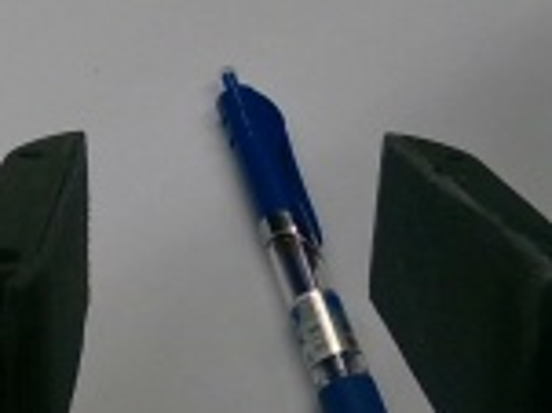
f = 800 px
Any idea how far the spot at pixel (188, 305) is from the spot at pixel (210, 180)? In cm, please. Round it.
4 cm
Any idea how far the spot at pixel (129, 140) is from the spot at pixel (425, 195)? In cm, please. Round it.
12 cm
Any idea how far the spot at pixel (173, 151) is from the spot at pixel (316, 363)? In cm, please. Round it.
7 cm
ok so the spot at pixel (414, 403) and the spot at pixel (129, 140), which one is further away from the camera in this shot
The spot at pixel (129, 140)
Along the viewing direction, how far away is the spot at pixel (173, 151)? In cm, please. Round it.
21 cm
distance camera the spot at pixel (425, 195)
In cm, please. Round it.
10 cm
